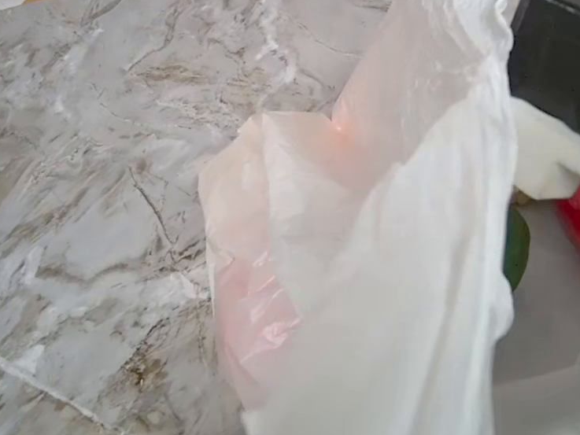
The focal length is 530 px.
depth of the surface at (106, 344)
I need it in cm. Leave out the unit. 36.7
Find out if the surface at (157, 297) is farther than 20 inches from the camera nope
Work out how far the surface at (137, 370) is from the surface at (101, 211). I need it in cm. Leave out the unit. 13.3
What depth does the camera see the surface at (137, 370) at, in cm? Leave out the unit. 35.2
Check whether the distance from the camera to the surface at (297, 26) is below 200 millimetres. nope
